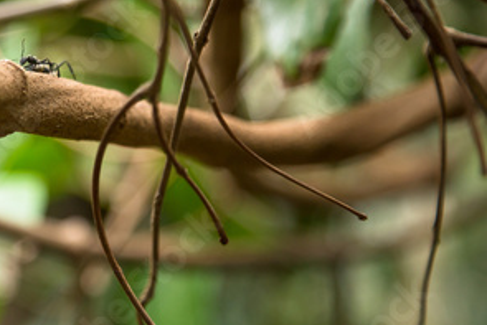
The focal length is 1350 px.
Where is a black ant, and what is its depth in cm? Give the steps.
Position in the image: (42, 65)
Endpoints: (20, 58), (76, 76)
Size in pixels = sqrt((76 - 20)**2 + (76 - 58)**2) = 59 px
Physical size ~ 1.5 cm
Distance = focal length * physical size / size in pixels = 1350 * 1.5 / 59 = 34.3 cm
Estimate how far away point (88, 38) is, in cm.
60.5
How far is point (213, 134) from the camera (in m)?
0.351
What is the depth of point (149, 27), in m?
0.603
